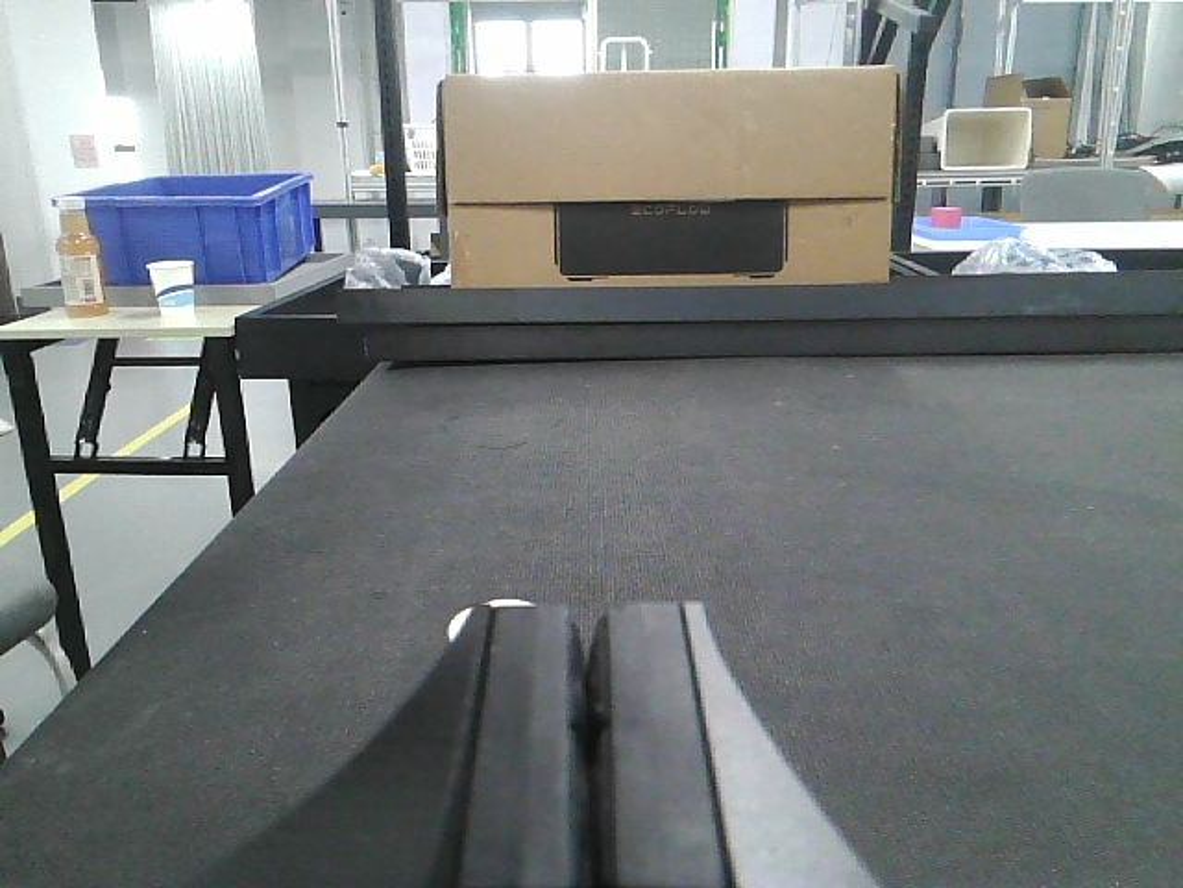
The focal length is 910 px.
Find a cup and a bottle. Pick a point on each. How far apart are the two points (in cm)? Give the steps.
Cup: pixel (172, 285), depth ≈ 134.1 cm
Bottle: pixel (80, 259), depth ≈ 135.9 cm
Gap in the image plane ≈ 14.9 cm
Depth gap = 135.9 - 134.1 = 1.8 cm
Total distance = sqrt(gap in the image plane^2 + depth gap^2) = sqrt(14.9^2 + 1.8^2) = 15.0 cm
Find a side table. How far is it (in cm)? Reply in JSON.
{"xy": [111, 320], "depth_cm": 134.0}
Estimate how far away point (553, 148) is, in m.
0.904
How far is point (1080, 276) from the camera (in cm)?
93.2
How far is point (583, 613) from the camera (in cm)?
46.7
